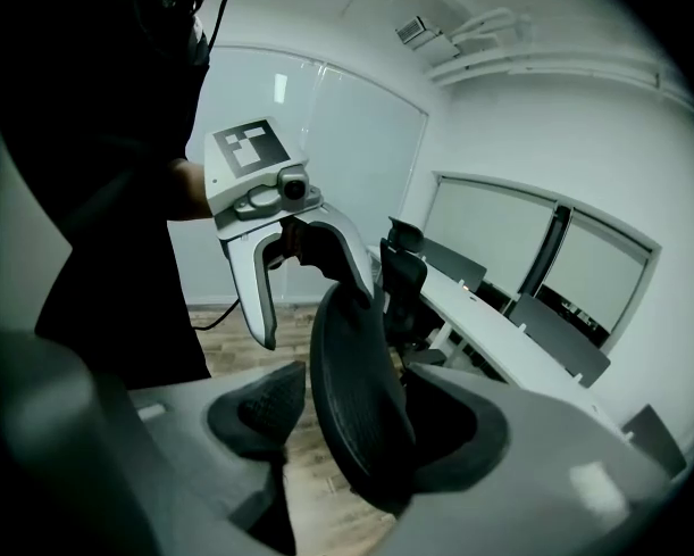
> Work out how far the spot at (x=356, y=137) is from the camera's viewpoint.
52.2 inches
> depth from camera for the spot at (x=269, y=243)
5.3 inches
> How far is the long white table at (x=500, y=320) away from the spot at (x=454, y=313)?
18.2 inches
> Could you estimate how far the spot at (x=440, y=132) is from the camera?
59.7 inches
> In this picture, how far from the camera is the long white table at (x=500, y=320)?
39.4 inches
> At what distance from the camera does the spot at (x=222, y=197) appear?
4.2 inches
